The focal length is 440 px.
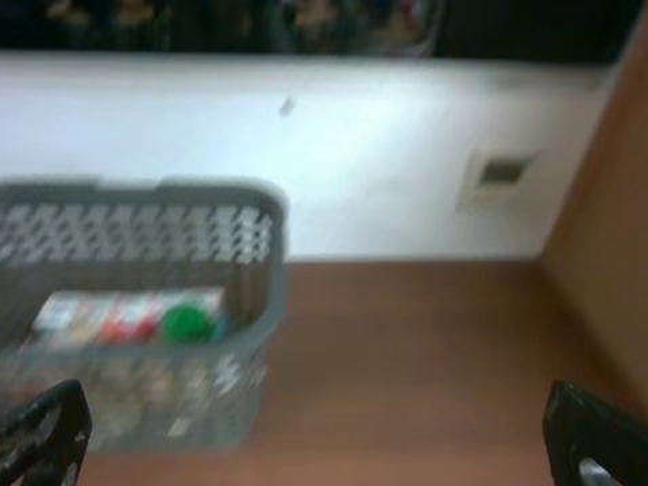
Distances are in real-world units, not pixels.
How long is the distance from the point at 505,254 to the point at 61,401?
3.330 ft

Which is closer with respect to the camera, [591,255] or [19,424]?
[19,424]

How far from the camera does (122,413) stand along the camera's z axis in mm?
496

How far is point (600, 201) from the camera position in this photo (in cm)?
81.3

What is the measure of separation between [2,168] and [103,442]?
511mm

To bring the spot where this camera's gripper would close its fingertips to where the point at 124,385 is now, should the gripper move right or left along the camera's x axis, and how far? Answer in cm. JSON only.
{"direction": "left", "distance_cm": 20.1}

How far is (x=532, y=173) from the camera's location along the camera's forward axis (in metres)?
0.859

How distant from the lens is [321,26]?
66.0 cm

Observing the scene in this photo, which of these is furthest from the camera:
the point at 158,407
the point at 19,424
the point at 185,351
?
the point at 158,407

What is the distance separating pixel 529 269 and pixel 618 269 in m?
0.203

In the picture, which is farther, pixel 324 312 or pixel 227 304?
pixel 324 312

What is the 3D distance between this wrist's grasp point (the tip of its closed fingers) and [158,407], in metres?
0.461

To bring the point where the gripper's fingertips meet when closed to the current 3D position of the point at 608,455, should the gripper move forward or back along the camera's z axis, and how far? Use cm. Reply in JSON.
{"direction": "back", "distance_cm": 2.0}

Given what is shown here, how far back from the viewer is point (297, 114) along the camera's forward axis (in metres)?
0.740

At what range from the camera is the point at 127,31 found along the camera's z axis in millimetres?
641

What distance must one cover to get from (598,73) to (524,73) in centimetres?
13.4

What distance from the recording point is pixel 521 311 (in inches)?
33.73

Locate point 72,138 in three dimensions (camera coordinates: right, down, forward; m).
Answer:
(-0.425, -0.177, 0.731)

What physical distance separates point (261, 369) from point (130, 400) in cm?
14.5

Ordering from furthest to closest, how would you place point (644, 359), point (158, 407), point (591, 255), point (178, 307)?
point (591, 255), point (644, 359), point (178, 307), point (158, 407)

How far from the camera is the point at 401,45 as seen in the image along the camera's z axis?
68.8cm

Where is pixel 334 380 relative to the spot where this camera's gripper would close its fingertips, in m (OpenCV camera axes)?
(0.017, 0.187, 0.613)

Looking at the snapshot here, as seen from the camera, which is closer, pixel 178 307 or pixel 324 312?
pixel 178 307

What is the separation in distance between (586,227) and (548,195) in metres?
0.096

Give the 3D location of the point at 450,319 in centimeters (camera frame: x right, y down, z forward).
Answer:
(23.8, 14.4, 82.8)

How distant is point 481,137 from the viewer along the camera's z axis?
2.624 ft

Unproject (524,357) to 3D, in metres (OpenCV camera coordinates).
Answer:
(0.352, 0.200, 0.767)
